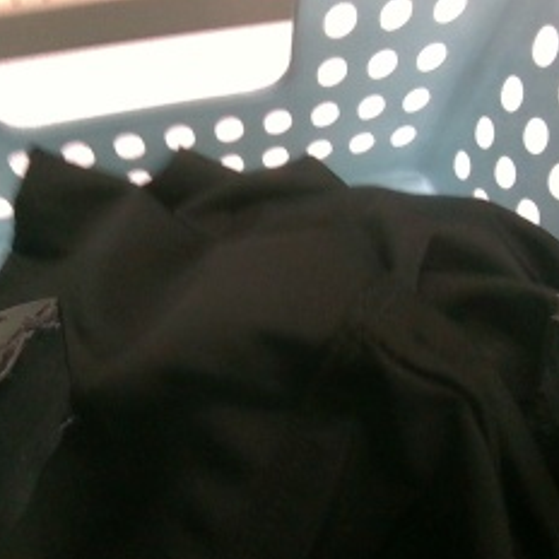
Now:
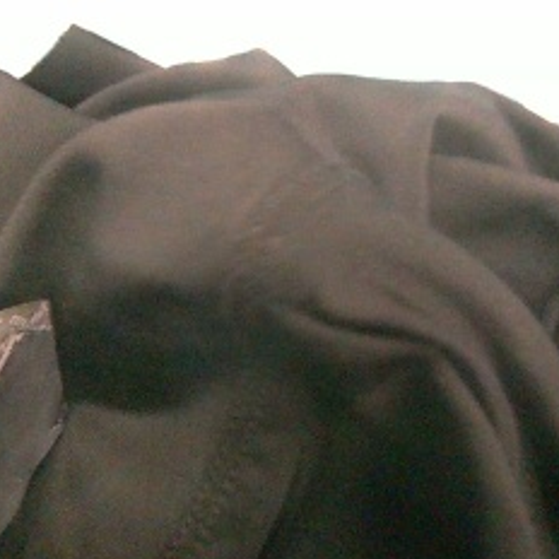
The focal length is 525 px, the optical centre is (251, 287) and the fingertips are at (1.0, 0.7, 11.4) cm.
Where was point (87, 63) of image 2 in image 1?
[190, 174]
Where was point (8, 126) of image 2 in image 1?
[132, 221]
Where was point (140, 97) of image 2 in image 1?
[226, 199]
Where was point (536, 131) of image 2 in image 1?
[527, 233]
